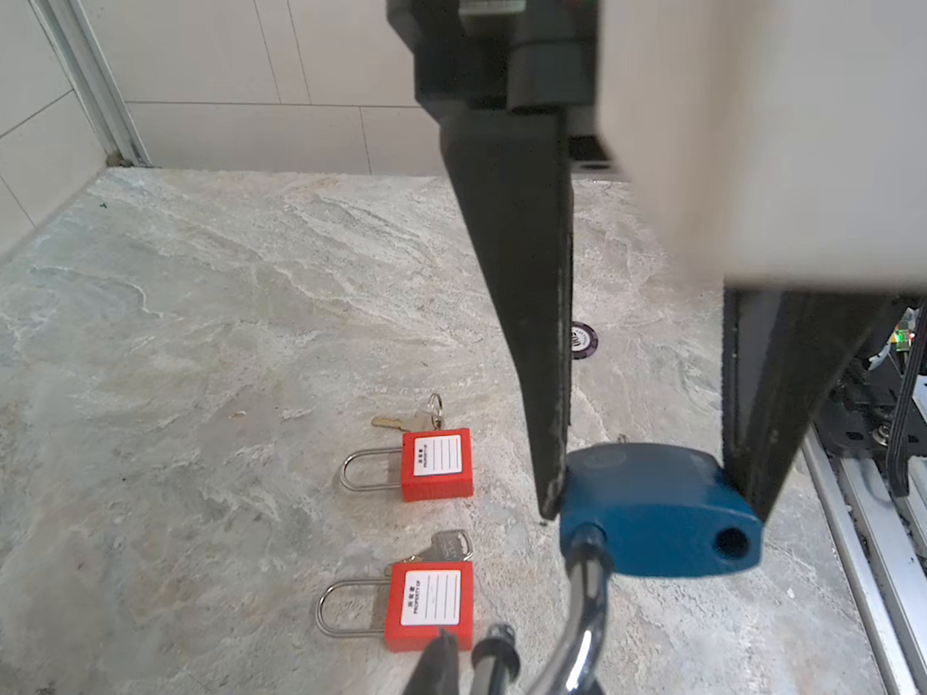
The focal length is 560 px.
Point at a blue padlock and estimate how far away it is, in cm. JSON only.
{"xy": [678, 524], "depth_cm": 10.2}
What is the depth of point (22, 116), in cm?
59.6
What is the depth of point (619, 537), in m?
0.104
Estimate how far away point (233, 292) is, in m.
0.514
